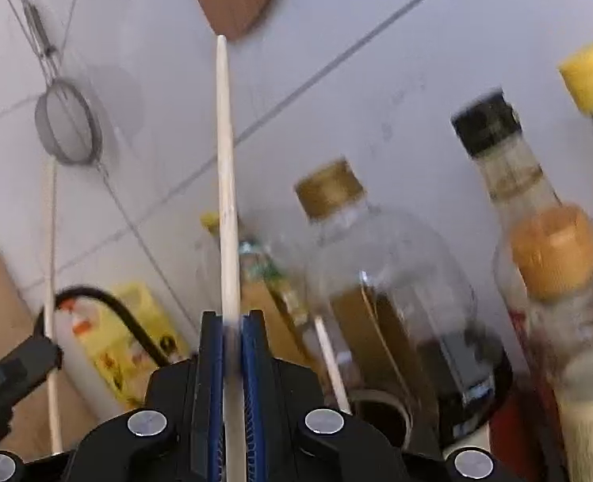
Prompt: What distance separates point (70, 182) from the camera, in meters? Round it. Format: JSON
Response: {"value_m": 0.79}

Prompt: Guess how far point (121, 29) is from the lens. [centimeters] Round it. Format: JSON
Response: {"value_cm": 51}

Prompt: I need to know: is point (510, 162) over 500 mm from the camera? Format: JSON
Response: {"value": false}

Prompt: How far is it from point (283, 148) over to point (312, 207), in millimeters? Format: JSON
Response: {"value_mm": 167}

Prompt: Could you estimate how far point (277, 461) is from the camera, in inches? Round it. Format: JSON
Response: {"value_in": 3}

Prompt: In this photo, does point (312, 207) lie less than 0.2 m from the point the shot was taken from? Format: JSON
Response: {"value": false}

